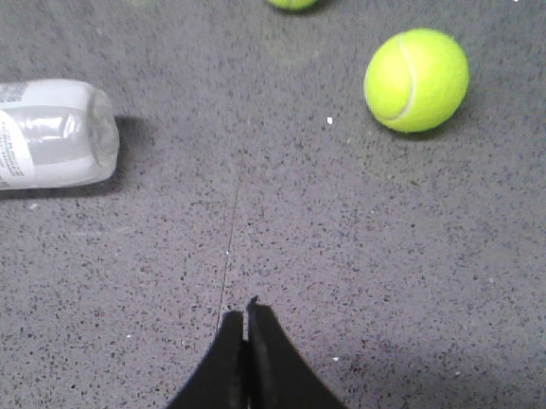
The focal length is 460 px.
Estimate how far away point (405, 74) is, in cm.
30.2
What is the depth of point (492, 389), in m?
0.26
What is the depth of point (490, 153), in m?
0.33
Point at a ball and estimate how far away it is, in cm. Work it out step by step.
Pixel: (416, 75)
Edge pixels: (381, 45), (450, 114)
Apparent span = √((450 - 381)² + (114 - 45)²) = 98 px
True span ≈ 6.5 cm
Distance from the camera = focal length · true span / apparent span = 460 · 6.5 / 98 = 30.5 cm
